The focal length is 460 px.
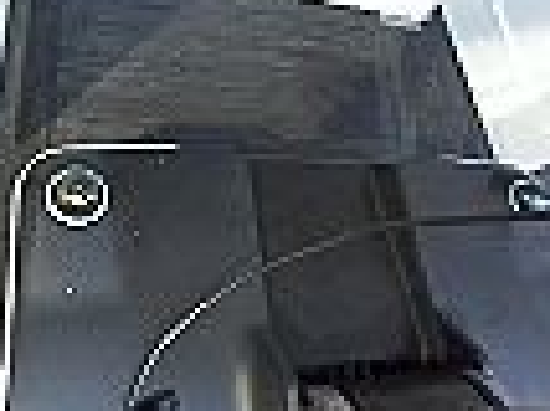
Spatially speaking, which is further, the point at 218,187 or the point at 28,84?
the point at 28,84

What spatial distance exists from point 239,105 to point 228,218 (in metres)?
0.396

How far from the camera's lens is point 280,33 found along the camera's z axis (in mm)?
873

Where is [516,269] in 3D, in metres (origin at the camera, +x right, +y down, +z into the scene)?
(0.289, 0.078, 0.577)

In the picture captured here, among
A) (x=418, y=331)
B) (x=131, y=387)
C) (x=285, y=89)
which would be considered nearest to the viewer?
(x=131, y=387)

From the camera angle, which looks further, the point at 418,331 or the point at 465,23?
the point at 465,23

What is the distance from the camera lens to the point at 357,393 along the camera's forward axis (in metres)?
0.375

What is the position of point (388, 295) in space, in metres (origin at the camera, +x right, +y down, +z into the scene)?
(0.126, 0.101, 0.528)

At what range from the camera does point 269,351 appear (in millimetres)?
418

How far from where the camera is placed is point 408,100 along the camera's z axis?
3.157 feet

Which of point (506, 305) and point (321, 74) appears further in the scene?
point (321, 74)

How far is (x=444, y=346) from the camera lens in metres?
0.496

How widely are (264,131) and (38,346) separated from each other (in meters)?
0.550

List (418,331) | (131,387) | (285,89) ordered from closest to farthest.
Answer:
(131,387)
(418,331)
(285,89)

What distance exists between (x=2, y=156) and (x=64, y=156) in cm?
29.4

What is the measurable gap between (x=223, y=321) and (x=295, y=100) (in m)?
0.537

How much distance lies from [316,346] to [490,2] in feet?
2.278

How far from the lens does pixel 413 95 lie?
3.186 ft

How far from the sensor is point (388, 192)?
57.9 centimetres

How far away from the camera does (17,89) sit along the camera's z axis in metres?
0.661

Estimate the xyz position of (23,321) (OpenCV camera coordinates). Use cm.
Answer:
(-20.4, 9.4, 35.4)

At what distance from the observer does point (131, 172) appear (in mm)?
435

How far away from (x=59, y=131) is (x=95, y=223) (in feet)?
1.117
